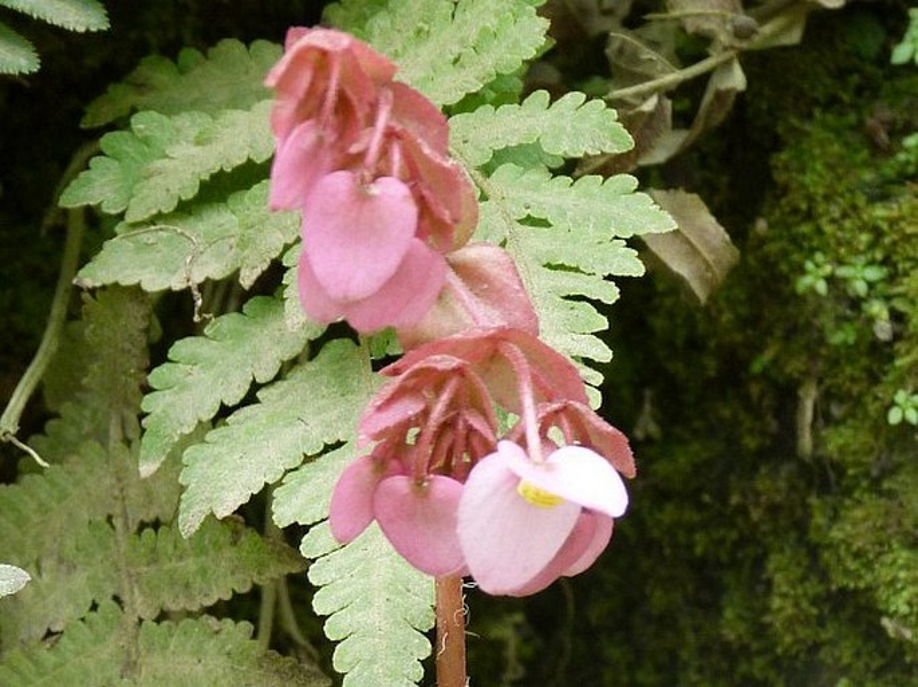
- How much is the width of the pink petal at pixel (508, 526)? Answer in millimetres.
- 13 millimetres.
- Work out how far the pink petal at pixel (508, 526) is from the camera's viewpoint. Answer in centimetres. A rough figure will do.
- 19 centimetres.
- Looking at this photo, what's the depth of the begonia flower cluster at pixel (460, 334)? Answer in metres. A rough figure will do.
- 0.20 metres.
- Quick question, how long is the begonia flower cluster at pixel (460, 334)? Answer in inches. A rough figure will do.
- 3 inches.
